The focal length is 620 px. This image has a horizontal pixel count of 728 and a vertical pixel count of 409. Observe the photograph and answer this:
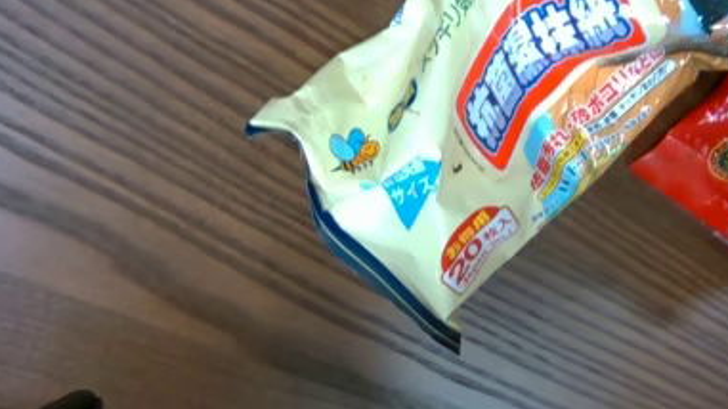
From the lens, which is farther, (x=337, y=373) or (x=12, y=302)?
(x=337, y=373)

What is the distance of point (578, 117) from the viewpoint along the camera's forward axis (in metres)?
0.242

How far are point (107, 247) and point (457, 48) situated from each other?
0.516 feet

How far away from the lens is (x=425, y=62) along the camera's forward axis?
0.659 ft

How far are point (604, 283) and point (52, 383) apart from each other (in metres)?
0.257

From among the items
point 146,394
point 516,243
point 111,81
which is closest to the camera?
point 111,81

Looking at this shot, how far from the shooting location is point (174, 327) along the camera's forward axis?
0.899ft

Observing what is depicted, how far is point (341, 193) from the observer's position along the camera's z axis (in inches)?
8.37

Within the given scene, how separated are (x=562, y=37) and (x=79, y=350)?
0.233m

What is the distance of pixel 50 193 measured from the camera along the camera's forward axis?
0.798 feet

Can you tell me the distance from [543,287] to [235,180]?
0.505 ft

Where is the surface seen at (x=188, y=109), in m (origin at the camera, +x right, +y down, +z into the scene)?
(-0.065, -0.035, 0.238)

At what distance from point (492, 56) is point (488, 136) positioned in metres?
0.029

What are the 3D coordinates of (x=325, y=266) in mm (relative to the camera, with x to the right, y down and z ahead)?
(-16, 27, 274)

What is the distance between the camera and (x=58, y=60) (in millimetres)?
225

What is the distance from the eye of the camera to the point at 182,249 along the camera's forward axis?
260 millimetres

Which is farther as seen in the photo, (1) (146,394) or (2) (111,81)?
(1) (146,394)

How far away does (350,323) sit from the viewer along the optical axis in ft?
0.944

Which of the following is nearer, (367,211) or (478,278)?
(367,211)

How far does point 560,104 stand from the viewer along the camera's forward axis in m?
0.239

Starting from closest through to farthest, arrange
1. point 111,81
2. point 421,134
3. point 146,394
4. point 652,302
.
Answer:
point 421,134 < point 111,81 < point 146,394 < point 652,302

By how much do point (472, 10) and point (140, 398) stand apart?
219 mm

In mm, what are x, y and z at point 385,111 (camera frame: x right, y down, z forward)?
(7, -31, 208)
